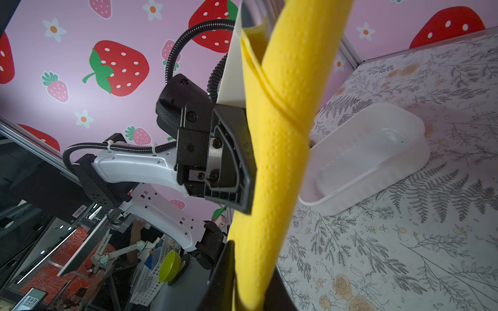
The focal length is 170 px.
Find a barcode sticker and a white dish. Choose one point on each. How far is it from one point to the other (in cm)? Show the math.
Barcode sticker: pixel (82, 209), depth ≈ 75.7 cm
White dish: pixel (374, 150), depth ≈ 38.6 cm
Offset across the image ≈ 102.5 cm
Depth offset = 75.7 - 38.6 = 37.1 cm
Distance = sqrt(offset across the image^2 + depth offset^2) = sqrt(102.5^2 + 37.1^2) = 109.0 cm
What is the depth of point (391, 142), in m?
0.36
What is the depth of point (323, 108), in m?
0.68
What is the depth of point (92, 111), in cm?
63.3
